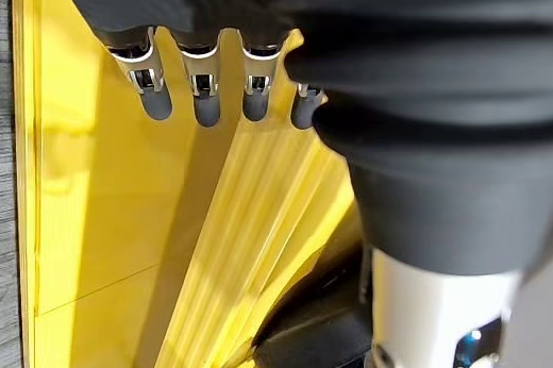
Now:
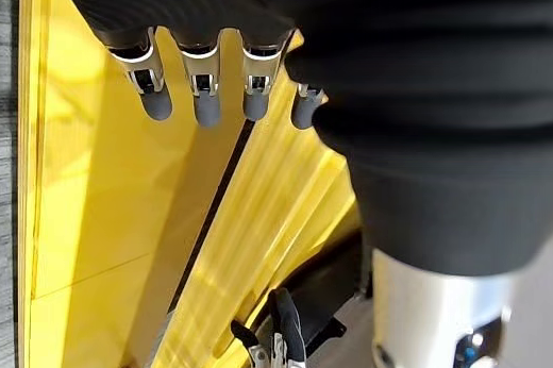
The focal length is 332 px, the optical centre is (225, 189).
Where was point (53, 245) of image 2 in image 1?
[55, 259]
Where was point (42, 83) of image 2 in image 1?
[37, 96]
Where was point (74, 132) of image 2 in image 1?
[72, 144]
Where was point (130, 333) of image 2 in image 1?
[137, 348]
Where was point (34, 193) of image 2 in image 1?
[33, 206]
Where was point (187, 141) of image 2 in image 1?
[187, 151]
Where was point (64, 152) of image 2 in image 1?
[62, 165]
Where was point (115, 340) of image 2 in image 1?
[122, 356]
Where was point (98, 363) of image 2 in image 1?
out of view
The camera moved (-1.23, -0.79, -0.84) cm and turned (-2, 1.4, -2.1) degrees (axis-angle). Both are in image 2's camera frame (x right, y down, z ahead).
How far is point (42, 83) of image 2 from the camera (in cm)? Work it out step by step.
Same point in image 1: (37, 96)
Lens distortion: small
Corrected for the turn = (37, 96) rotated by (2, -1.4, 2.1) degrees = (28, 75)
Disparity in x = 28 - 42 = -14 px
Pixels from centre = 28 - 225 = -197 px
Depth = (focal length × move right - pixels from centre × move ahead) / disparity = (332 × (-1.23) - (-197) × (-0.84)) / (-14) = (-408.36 - 165.48) / (-14) = -573.84 / (-14) = 41.0 cm
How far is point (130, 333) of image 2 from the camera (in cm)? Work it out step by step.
Same point in image 1: (137, 348)
Lens distortion: small
Corrected for the turn = (137, 348) rotated by (2, -1.4, 2.1) degrees = (124, 332)
Disparity in x = 124 - 130 = -6 px, too small to triangulate
Depth ≈ 98.0 cm
